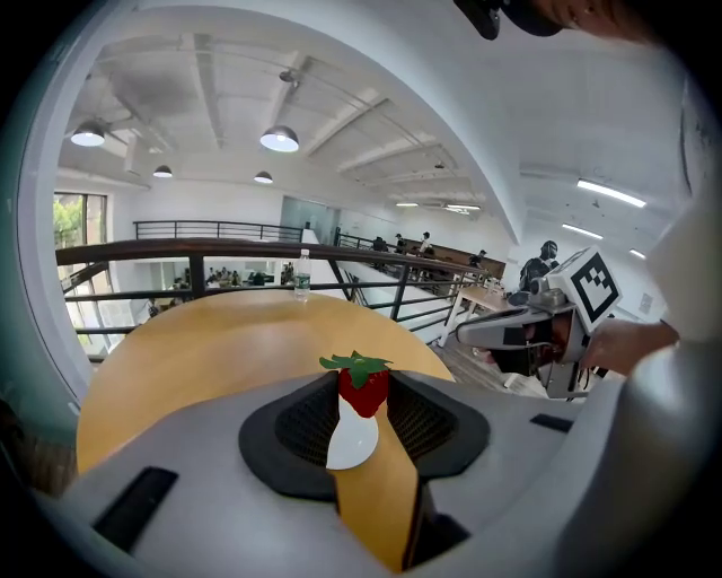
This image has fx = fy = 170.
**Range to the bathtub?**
I don't see any bathtub in this image.

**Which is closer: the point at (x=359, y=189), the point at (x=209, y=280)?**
the point at (x=209, y=280)

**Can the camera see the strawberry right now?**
yep

